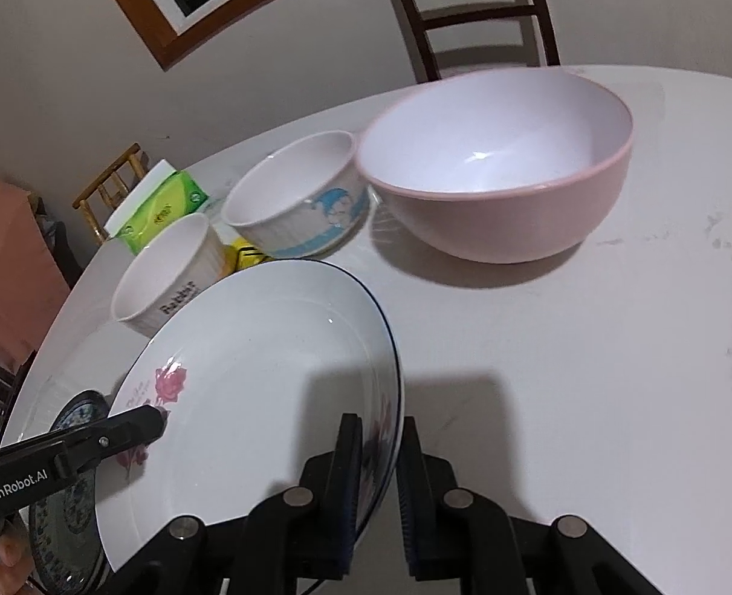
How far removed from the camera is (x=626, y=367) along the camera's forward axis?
0.464 ft

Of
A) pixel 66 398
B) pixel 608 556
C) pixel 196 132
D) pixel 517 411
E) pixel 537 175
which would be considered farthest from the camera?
pixel 196 132

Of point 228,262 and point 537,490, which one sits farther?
point 228,262

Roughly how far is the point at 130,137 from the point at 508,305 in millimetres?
1666

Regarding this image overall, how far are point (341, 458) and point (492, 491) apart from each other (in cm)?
8.5

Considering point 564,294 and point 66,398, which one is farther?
point 66,398

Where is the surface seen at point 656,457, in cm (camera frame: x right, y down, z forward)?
(12.4, 6.5, 11.1)

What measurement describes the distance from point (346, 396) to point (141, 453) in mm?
118

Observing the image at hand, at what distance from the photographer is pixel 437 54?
0.872m

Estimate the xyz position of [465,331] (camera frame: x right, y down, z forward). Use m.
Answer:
(0.053, 0.017, 0.192)

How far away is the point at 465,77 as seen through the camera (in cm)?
21.1

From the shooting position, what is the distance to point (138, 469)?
5.94 inches

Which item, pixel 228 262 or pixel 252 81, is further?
pixel 252 81

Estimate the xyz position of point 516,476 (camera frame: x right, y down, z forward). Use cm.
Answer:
(6.4, 7.5, 13.5)

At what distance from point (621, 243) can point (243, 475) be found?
24.0cm

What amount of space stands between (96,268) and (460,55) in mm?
1037

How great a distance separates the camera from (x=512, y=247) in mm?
153

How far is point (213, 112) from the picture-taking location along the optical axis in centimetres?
113.7

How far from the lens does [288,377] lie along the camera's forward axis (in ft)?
0.558

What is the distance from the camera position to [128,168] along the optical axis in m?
1.288

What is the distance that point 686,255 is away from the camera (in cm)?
15.8

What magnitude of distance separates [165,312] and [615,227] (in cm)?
31.0

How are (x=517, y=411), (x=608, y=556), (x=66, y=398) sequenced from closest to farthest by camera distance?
1. (x=608, y=556)
2. (x=517, y=411)
3. (x=66, y=398)
